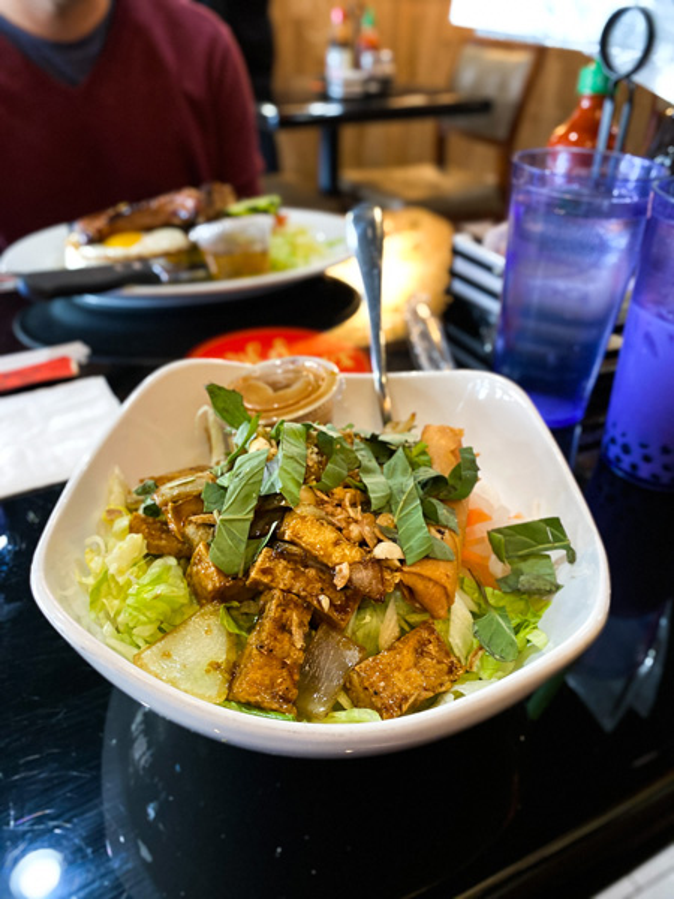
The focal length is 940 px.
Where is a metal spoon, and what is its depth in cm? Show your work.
Position in the image: (372, 285)
Edge pixels: (363, 203), (387, 423)
Span in the image = sqrt((387 - 363)^2 + (423 - 203)^2) = 221 px
Real span: about 10.9 cm
Distance = focal length * real span / span in the image = 940 * 10.9 / 221 = 46.4 cm
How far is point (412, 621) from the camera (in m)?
0.306
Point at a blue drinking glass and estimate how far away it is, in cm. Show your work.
Position in the image: (566, 270)
Edge pixels: (542, 417), (590, 150)
Span in the image = sqrt((590 - 542)^2 + (417 - 150)^2) = 271 px
Real span: about 12.1 cm
Distance = focal length * real span / span in the image = 940 * 12.1 / 271 = 42.0 cm
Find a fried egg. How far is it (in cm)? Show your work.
Position in the image: (131, 247)
Edge pixels: (65, 255), (190, 241)
Span in the image = sqrt((190 - 65)^2 + (255 - 241)^2) = 126 px
Real span: about 8.1 cm
Distance = focal length * real span / span in the image = 940 * 8.1 / 126 = 60.4 cm
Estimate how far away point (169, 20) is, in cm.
78.9
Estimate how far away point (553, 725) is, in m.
0.305
